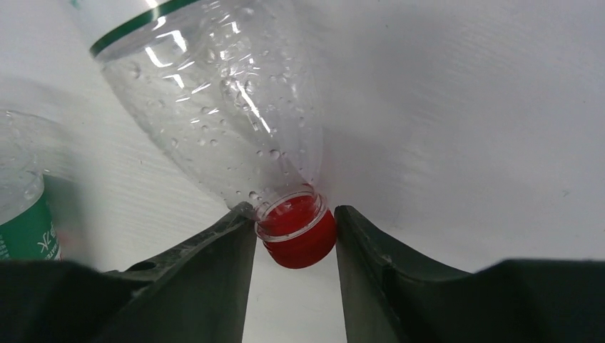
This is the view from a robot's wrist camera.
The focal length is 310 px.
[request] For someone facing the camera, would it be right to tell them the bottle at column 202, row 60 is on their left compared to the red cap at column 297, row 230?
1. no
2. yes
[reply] 1.
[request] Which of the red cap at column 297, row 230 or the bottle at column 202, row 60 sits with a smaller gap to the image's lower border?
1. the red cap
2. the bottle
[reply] 1.
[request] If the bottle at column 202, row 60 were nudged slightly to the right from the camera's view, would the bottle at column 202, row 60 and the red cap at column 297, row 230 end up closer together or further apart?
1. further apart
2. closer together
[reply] 2.
